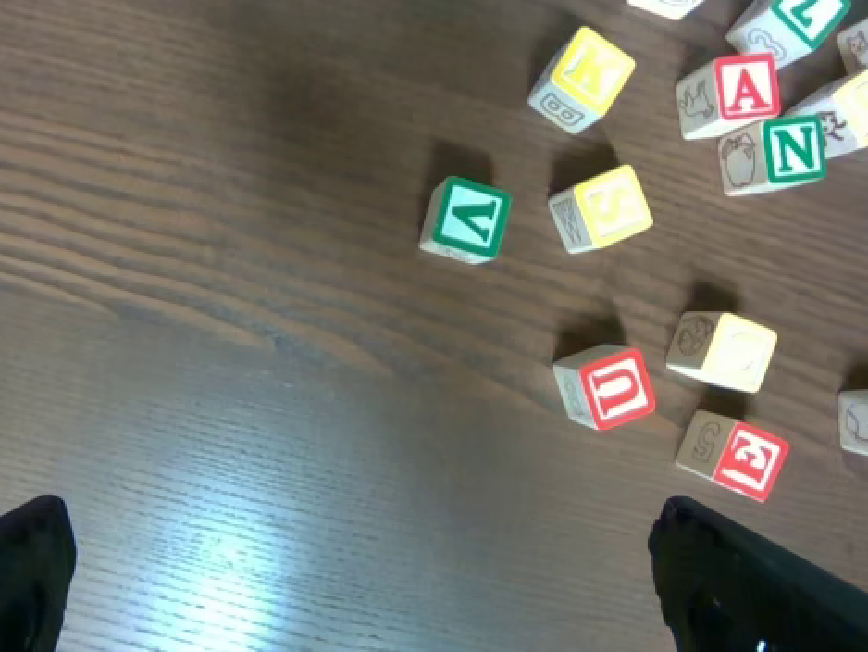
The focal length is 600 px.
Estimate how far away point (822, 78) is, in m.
0.306
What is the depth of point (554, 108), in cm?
28.4
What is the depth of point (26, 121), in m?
0.278
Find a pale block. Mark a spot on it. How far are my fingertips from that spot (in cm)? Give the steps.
Where the fingertips would meet: pixel (352, 533), depth ≈ 9.5 cm
Pale block: pixel (720, 345), depth ≈ 27.3 cm
Forward = object depth - fingertip depth = 27.3 - 9.5 = 17.8 cm
Right of the fingertips ≈ 16.7 cm
Down from the fingertips ≈ -2.2 cm
Straight-line distance = √(forward² + right² + down²) = √(17.8² + 16.7² + (-2.2)²) = 24.5 cm
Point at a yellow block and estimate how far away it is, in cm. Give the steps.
Location: (595, 69)
Opposite edges: (565, 52), (620, 89)
Size in the image = √((620 - 565)² + (89 - 52)²) = 66 px
True size ≈ 3.0 cm
Depth = focal length · true size / size in the image = 600 · 3.0 / 66 = 27.3 cm
